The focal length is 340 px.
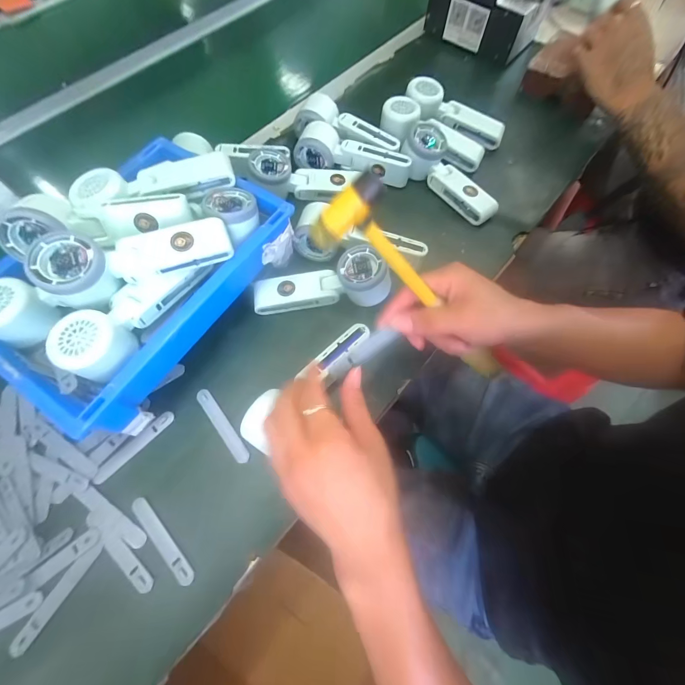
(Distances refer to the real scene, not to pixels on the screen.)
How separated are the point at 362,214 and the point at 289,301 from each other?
181mm

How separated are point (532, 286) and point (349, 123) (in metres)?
0.424

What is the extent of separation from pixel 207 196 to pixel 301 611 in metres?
0.742

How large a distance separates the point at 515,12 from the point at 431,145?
0.331 m

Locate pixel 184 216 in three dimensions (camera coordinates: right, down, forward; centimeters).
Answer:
(-16.4, -13.2, 35.4)

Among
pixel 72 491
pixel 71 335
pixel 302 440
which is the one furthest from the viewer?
pixel 72 491

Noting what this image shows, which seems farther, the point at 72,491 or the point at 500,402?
the point at 500,402

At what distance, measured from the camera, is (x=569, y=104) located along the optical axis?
0.581 meters

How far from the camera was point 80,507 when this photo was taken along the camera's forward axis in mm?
331

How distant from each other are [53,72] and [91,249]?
895mm

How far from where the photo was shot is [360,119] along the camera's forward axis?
0.493 m

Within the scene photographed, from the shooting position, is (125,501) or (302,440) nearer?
(302,440)

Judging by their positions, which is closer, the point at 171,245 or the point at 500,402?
the point at 171,245

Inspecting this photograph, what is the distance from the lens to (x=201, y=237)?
33.1 cm

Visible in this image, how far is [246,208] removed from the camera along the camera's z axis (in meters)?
0.366

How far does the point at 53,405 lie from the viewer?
0.956 ft

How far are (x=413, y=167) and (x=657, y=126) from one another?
31.9 cm

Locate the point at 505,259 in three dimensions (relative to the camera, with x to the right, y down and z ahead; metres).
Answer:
(0.221, -0.113, 0.460)

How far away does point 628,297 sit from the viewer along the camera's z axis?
24.56 inches

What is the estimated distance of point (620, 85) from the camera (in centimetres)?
48.5

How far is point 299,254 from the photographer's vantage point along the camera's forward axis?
44.0cm

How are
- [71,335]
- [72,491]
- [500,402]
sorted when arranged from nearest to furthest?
[71,335] < [72,491] < [500,402]

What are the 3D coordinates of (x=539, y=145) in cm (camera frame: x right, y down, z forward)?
(33.9, -34.1, 58.5)
